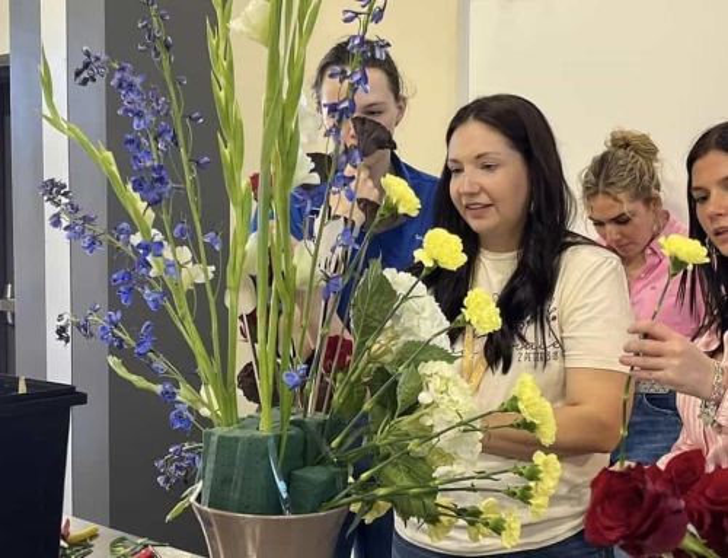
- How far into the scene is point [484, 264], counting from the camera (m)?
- about 2.25 m
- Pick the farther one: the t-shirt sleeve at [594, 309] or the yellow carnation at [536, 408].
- the t-shirt sleeve
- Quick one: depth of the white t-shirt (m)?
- about 2.06 m
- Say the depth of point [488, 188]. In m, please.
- about 2.13 m
